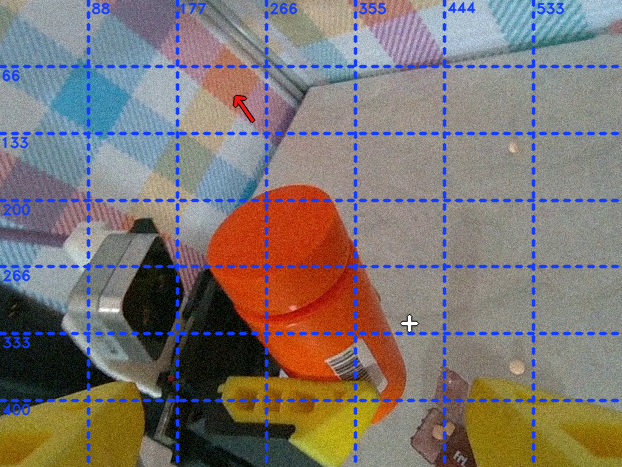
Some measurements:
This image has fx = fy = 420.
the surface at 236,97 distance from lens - 31 inches.
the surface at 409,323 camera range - 17 inches.
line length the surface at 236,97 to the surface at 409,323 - 22 inches.
